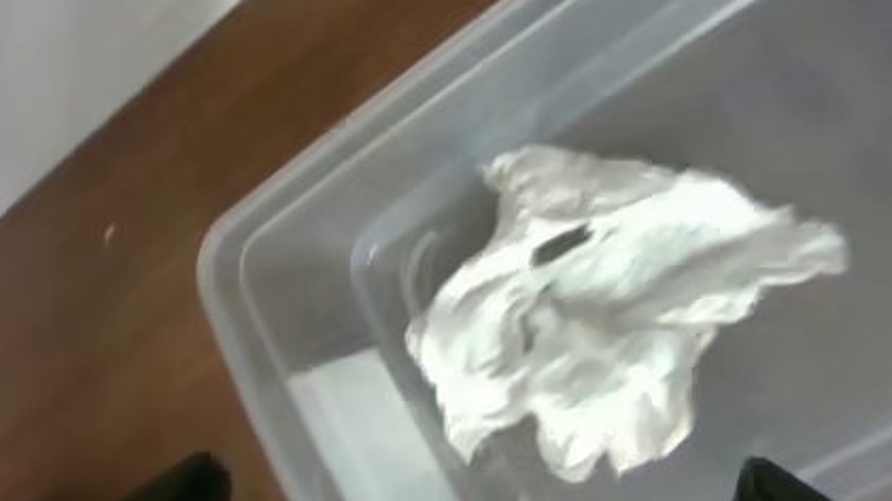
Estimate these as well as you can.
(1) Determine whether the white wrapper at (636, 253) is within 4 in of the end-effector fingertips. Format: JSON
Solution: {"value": false}
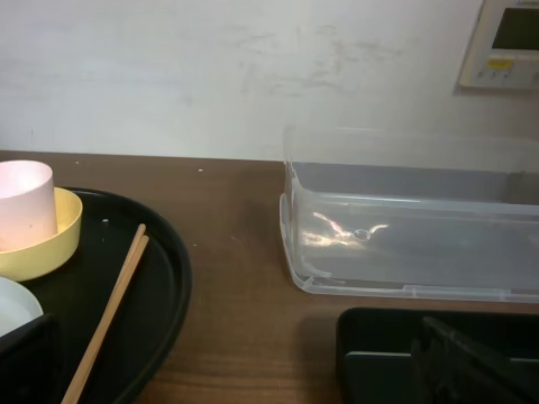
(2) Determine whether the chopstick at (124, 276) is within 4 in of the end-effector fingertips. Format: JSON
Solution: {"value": false}
